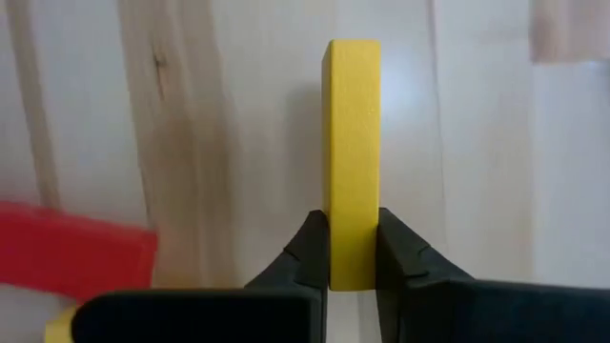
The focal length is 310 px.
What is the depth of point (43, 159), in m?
0.130
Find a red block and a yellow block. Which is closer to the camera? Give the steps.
Red block: pixel (74, 256), depth ≈ 12.0 cm
Yellow block: pixel (350, 65), depth ≈ 8.6 cm
Comparison: 8.6 < 12.0
Closer to the camera: yellow block
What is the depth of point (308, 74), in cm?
13.3
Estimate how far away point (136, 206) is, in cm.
13.4
